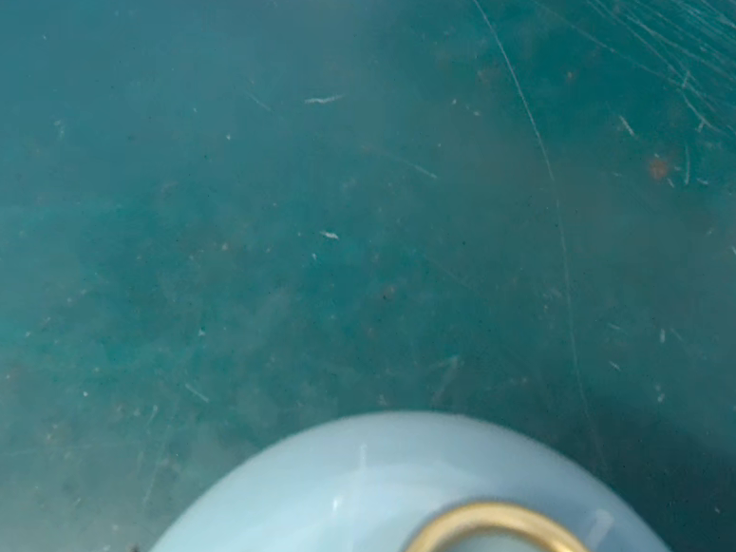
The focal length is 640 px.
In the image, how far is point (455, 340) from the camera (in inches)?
7.08

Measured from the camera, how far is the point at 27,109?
24.7 centimetres

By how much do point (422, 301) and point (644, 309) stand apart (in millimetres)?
62

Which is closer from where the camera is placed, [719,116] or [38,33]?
[719,116]

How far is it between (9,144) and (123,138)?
45 millimetres

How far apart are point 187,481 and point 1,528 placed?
0.050m

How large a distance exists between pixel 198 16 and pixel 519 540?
0.794 ft

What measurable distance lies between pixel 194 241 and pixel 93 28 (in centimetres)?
11.9

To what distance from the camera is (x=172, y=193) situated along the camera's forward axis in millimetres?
218

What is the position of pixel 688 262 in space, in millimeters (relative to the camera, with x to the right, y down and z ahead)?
(92, -4, 181)

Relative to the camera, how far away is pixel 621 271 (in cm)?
18.3

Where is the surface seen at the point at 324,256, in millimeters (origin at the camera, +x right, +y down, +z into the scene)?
(-13, -6, 198)

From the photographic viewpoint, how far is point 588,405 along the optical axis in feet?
0.546

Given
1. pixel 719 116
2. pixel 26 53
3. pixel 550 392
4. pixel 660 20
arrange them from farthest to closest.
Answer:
pixel 26 53, pixel 660 20, pixel 719 116, pixel 550 392

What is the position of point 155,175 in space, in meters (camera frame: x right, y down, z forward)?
(-0.074, -0.033, 0.223)

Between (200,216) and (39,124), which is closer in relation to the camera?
(200,216)

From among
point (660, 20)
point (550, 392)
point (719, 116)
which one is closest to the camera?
point (550, 392)

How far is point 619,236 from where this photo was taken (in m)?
0.188

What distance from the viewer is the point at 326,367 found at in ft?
0.596

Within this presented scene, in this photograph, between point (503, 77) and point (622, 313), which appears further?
point (503, 77)

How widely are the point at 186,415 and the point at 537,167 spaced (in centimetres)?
12.7

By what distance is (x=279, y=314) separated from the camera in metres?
0.191

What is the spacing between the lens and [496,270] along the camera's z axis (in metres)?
0.188
